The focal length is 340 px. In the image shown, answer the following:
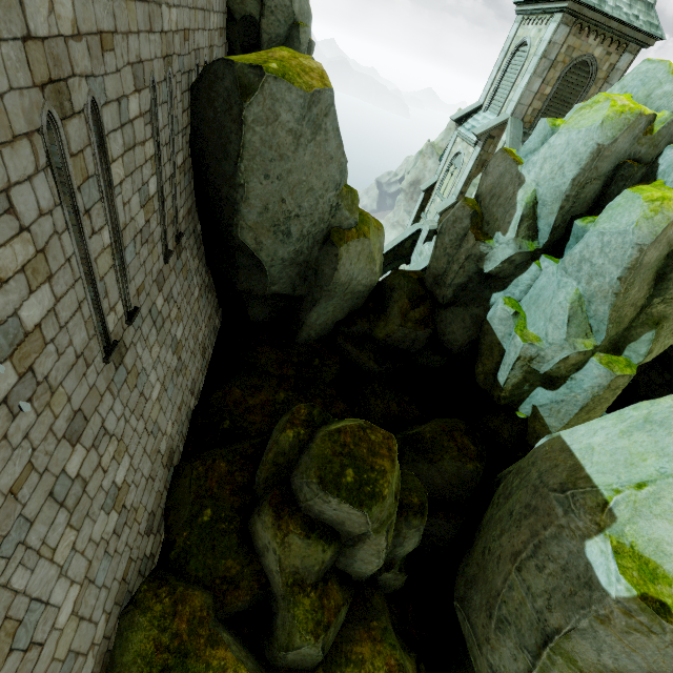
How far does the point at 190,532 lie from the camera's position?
25.0ft

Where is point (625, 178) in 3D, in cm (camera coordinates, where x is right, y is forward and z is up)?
(792, 923, 434)

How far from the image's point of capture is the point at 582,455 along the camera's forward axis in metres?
6.09

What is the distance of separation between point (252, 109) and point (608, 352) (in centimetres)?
1107

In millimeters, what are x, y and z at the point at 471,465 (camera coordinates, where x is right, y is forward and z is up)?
(4085, 10172, -3894)

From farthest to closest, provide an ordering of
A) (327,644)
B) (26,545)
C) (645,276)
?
(645,276) → (327,644) → (26,545)

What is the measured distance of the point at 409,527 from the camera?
8039mm

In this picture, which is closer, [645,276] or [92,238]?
[92,238]

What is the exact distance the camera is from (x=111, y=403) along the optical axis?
590 cm

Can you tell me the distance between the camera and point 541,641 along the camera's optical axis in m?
5.43

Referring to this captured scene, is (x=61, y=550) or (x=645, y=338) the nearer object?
(x=61, y=550)

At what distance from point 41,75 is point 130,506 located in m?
6.95

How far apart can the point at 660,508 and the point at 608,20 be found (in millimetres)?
22955

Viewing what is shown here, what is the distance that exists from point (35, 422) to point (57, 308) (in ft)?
4.56

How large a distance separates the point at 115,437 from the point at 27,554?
6.88ft

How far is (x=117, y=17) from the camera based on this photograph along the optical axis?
4449 mm

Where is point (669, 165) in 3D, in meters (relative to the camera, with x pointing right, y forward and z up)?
(8.87, 8.97, 4.55)

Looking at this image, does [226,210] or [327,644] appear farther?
[226,210]

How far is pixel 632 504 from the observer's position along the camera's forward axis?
491 cm

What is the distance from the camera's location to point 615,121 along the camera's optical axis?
8.23 meters

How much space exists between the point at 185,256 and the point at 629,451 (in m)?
10.7

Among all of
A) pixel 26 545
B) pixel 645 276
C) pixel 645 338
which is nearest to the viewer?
pixel 26 545

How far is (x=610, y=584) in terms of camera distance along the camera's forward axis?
186 inches
